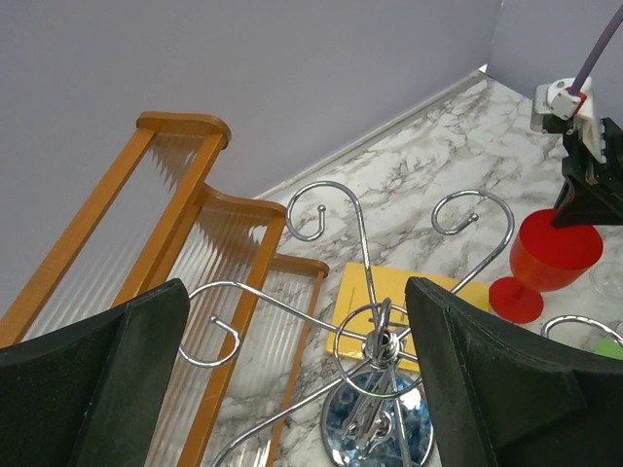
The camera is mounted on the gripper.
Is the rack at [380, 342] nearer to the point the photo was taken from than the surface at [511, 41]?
Yes.

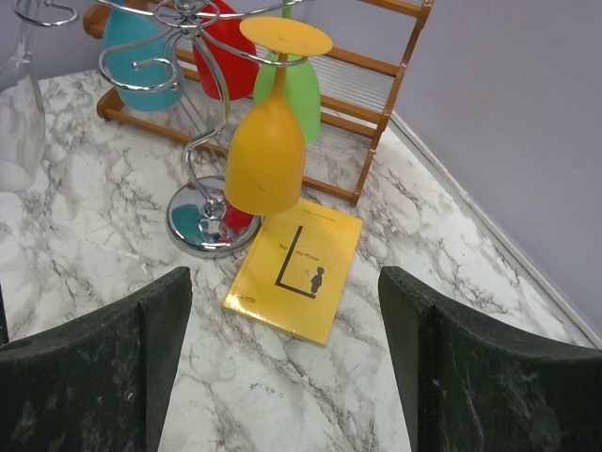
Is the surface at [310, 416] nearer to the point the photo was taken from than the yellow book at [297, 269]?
Yes.

